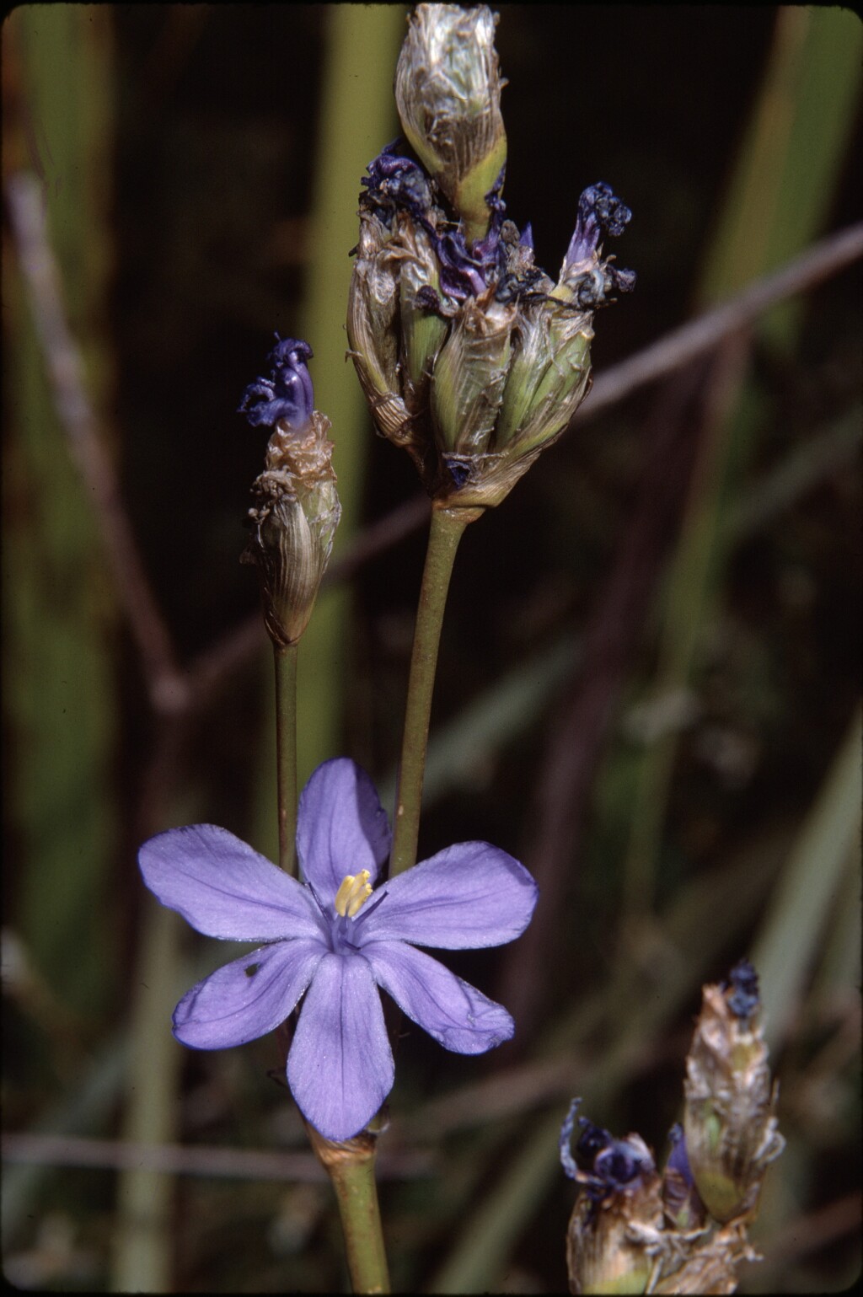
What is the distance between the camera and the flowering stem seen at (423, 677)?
0.153 m
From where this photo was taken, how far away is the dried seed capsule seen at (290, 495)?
0.156 m
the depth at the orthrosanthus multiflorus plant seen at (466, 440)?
0.152 m
